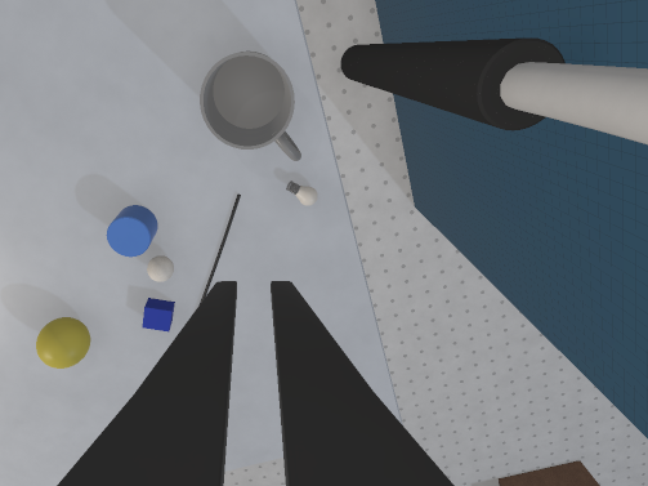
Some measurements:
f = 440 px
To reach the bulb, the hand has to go right.
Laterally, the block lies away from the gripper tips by 4.5 inches to the left.
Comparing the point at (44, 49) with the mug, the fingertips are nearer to the mug.
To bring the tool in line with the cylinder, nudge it left.
